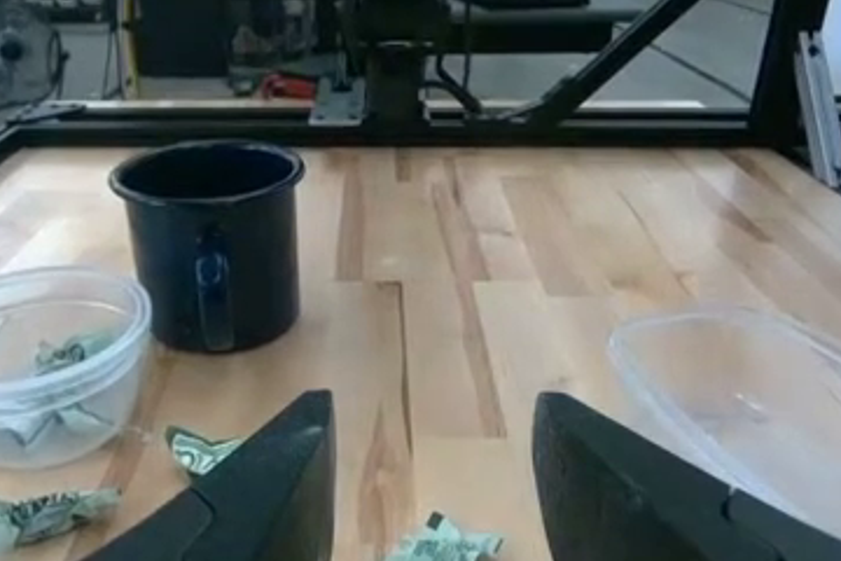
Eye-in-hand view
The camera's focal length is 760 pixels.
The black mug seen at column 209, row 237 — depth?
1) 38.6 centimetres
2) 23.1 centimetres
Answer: 1
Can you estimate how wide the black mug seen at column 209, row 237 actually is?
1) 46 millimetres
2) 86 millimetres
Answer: 2
